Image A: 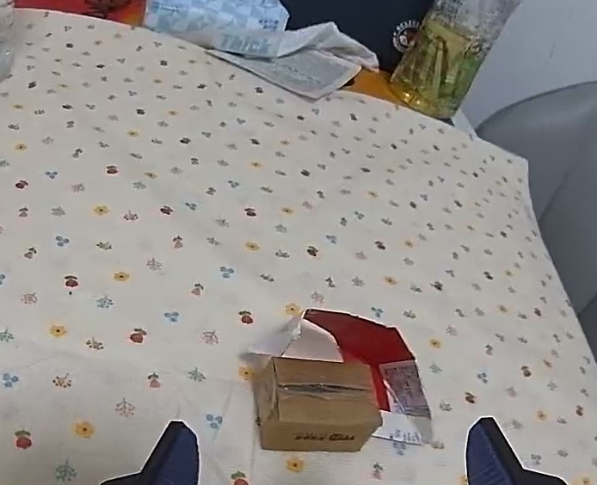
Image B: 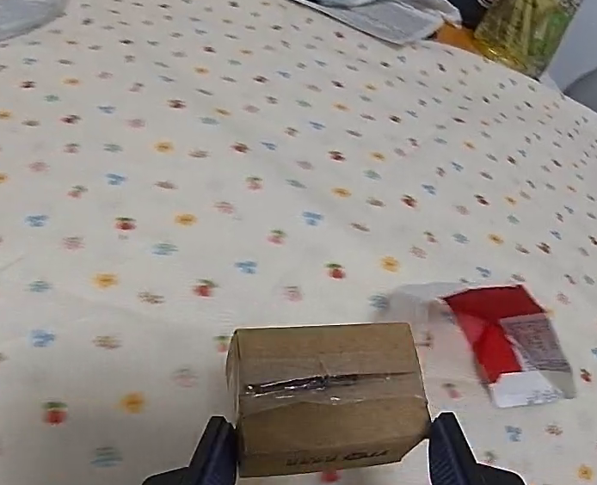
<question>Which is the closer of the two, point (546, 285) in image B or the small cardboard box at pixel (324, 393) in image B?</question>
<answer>The small cardboard box at pixel (324, 393) in image B.</answer>
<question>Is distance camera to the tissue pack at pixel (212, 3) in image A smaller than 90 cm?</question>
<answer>Yes.</answer>
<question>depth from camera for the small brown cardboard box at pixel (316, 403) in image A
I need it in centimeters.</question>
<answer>Around 20.3 cm.</answer>
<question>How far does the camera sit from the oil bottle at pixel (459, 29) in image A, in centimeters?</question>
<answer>Around 51.5 cm.</answer>
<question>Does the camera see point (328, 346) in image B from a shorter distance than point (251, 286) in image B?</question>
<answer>Yes.</answer>
